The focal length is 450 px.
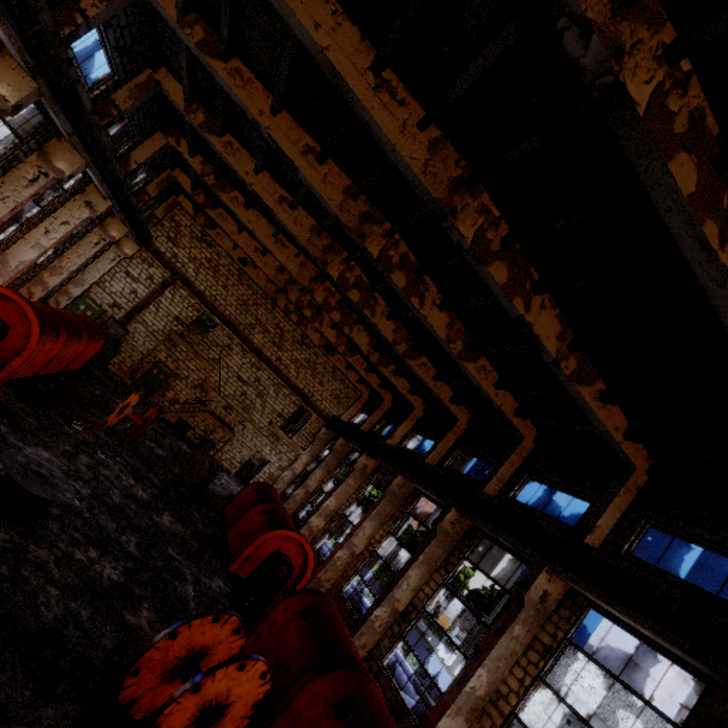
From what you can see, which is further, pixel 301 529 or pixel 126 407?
pixel 301 529

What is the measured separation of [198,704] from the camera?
6.08m

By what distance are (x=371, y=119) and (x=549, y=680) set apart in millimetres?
39171

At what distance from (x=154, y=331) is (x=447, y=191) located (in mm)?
24076

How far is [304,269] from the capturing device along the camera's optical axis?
2230 centimetres

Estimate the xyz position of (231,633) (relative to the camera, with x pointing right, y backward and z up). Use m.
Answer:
(-2.18, -7.33, -4.46)

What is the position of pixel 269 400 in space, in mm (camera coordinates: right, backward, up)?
(-6427, -30992, -2560)

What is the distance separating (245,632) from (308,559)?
807cm

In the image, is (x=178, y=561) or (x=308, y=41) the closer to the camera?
(x=308, y=41)

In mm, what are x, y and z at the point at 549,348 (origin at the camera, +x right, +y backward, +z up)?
(4402, -10620, 354)

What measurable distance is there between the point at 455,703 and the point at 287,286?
2158cm

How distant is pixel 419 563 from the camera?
1468 cm

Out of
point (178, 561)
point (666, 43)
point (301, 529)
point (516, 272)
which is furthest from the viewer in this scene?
point (301, 529)

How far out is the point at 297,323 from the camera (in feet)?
102

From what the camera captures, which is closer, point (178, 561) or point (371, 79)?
point (371, 79)

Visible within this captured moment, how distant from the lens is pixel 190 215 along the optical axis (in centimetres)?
2916

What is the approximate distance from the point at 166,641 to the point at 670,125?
31.7ft

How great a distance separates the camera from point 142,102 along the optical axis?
16.2 m

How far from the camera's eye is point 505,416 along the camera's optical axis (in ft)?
51.9

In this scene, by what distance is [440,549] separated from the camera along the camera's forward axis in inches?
588

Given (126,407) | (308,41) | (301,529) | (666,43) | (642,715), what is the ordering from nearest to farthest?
(666,43) → (308,41) → (126,407) → (301,529) → (642,715)

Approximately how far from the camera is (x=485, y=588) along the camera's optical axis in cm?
7305

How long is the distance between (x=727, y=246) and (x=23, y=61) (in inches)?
541
